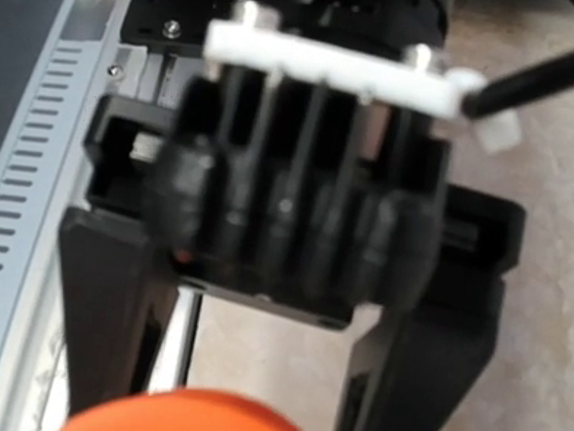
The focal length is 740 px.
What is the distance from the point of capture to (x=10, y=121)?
428 mm

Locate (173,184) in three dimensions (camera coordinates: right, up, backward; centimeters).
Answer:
(-1.2, 0.3, -8.1)

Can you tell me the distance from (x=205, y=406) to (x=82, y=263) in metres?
0.071

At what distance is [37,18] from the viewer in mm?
481

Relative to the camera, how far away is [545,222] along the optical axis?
0.415 meters

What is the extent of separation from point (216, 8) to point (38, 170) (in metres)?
0.163

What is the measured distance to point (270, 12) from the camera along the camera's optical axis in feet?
0.315

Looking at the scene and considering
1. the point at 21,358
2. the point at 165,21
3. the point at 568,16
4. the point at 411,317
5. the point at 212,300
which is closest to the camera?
the point at 411,317

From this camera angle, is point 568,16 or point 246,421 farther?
point 568,16

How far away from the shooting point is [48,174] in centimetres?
40.8

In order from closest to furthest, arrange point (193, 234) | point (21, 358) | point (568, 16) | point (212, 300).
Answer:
point (193, 234), point (21, 358), point (212, 300), point (568, 16)

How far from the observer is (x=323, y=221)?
0.264 ft

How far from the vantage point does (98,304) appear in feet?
0.495

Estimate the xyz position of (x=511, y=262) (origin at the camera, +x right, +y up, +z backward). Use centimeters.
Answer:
(4.9, -1.0, -16.1)

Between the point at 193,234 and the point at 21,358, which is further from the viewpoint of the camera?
the point at 21,358

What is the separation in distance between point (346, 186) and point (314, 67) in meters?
0.017

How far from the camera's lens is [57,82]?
0.448 meters

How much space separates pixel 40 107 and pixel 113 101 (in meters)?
0.301

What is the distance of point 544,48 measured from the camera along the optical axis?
19.54 inches

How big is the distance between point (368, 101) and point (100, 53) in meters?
0.409

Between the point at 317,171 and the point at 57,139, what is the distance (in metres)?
0.368

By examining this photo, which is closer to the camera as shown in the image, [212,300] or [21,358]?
[21,358]

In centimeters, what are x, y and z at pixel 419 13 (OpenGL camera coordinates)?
(3.4, 5.2, -18.8)
